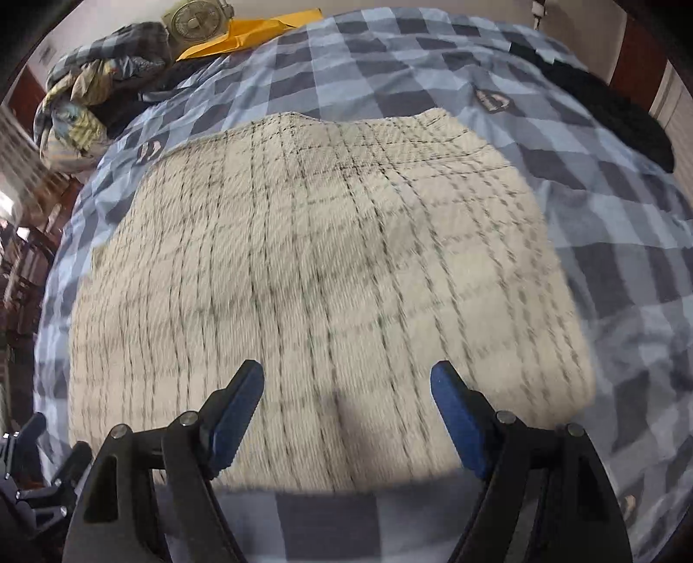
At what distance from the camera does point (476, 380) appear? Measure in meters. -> 0.141 meters
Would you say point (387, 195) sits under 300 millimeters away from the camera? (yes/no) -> Yes
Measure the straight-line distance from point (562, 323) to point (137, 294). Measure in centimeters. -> 34.9 centimeters
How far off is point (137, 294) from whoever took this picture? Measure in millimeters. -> 195 millimeters
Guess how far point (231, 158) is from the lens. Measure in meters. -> 0.214 meters
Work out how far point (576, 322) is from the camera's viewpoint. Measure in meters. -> 0.130 meters
